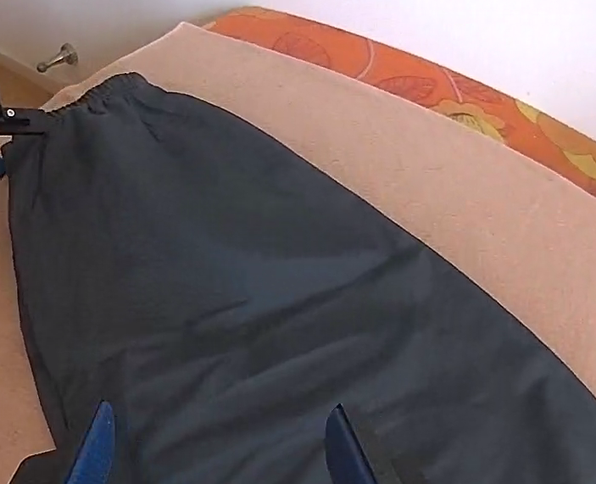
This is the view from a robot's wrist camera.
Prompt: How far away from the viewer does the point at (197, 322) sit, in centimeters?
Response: Maybe 25.7 centimeters.

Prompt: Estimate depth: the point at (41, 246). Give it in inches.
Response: It's roughly 11.1 inches from the lens.

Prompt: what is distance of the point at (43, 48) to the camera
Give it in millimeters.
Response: 974 millimeters from the camera.

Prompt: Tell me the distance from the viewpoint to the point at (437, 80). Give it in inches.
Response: Approximately 17.7 inches.

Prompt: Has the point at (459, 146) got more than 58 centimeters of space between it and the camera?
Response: No

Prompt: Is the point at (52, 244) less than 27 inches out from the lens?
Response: Yes

